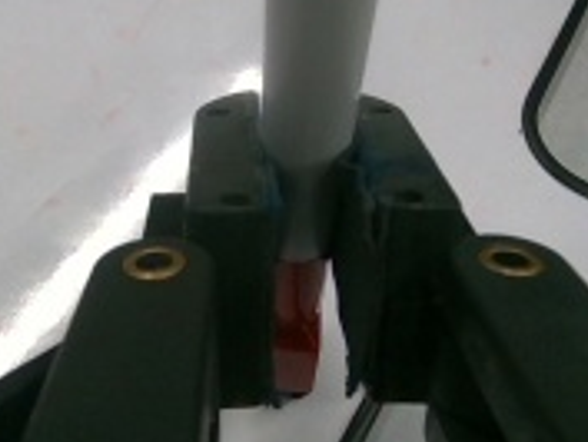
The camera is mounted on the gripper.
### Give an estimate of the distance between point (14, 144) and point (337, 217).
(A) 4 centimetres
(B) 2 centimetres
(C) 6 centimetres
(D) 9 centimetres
D

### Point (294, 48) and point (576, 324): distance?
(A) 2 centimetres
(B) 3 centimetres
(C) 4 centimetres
C

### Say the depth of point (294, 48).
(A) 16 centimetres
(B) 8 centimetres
B

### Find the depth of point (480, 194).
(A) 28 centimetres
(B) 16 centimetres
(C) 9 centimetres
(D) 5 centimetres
B

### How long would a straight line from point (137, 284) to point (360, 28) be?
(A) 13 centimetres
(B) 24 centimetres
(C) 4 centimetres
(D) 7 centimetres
C

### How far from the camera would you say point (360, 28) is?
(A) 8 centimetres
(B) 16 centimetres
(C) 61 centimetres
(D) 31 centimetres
A

